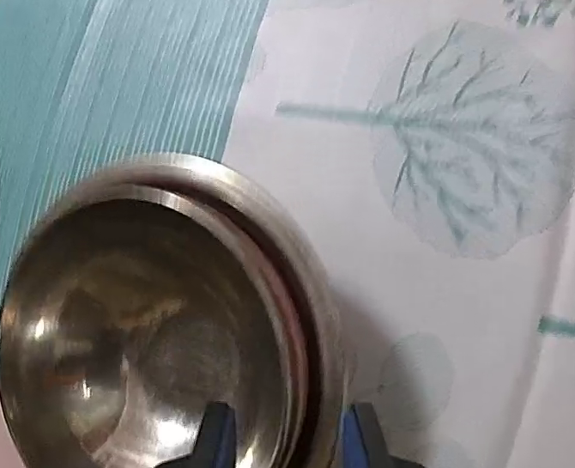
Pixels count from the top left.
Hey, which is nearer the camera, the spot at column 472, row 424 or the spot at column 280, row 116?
the spot at column 472, row 424

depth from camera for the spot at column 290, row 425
125 mm

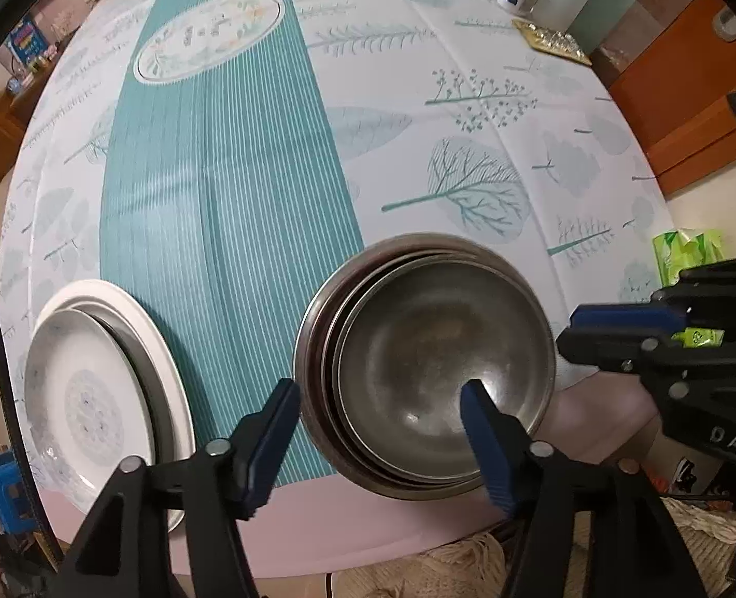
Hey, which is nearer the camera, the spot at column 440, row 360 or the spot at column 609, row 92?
the spot at column 440, row 360

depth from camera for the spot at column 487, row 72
238 mm

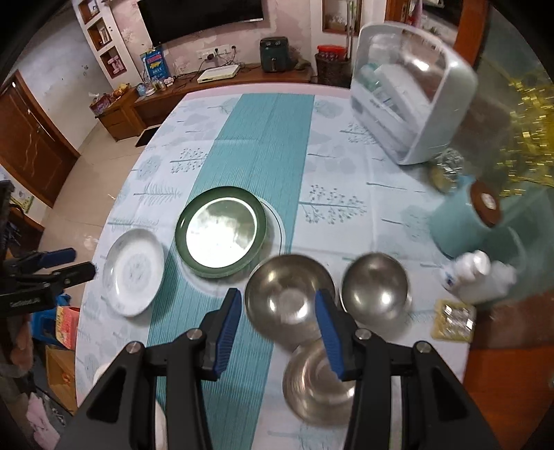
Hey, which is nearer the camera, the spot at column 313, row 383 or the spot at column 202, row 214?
the spot at column 313, row 383

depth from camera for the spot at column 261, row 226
348 mm

